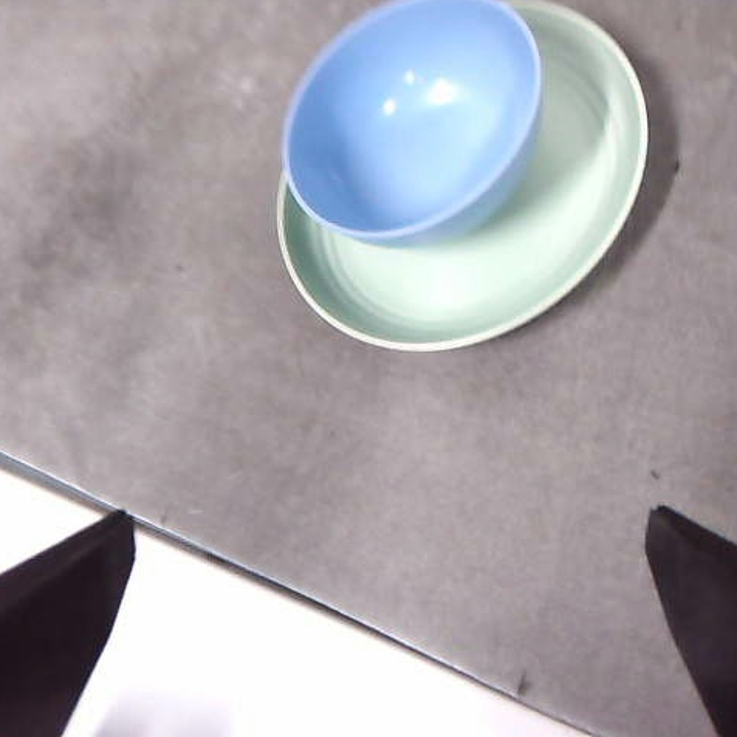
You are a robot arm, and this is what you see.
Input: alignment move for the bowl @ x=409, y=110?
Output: 1.1 cm right, 6.2 cm up
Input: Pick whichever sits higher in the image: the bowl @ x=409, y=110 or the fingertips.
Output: the bowl @ x=409, y=110
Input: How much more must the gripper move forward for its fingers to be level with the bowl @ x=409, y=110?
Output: 32.1 cm
